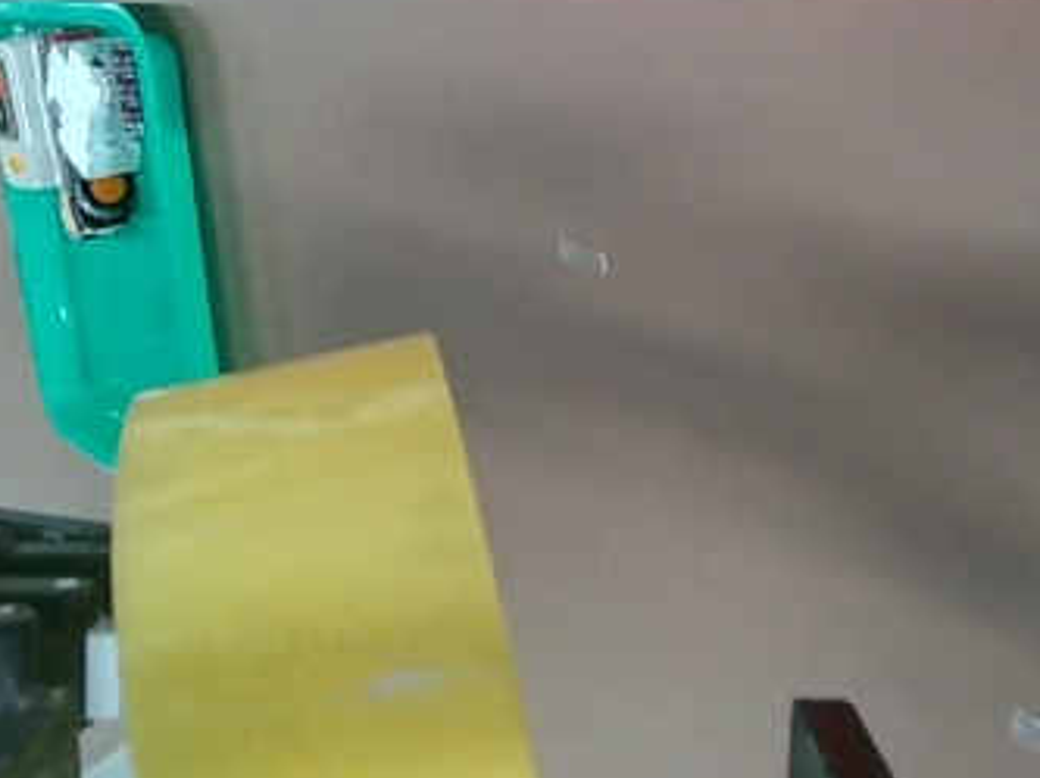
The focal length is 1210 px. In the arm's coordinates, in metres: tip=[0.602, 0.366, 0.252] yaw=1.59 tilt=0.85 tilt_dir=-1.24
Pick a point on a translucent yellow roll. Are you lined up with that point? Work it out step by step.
Translucent yellow roll: at (320, 685)
Where the gripper would land, going straight down: (446, 723)
Gap right in the picture ≈ -0.003 m
Gap up in the picture ≈ 0.014 m
Picture right, in the arm's axes = (cos(yaw), sin(yaw)) = (cos(1.59), sin(1.59)) = (-0.019, 1.000)
Picture up, in the arm's axes = (-sin(yaw), cos(yaw)) = (-1.000, -0.019)
Move = gap right * picture right + gap up * picture up = -0.003 * (-0.019, 1.000) + 0.014 * (-1.000, -0.019) = (-0.014, -0.003) m
New position = tip + move = (0.602, 0.366) + (-0.014, -0.003) = (0.588, 0.363) m
Length of the move = sqrt((-0.014)^2 + (-0.003)^2) = 0.014 m
Lined up (within 0.02 m)? 0.014 < 0.02, so yes
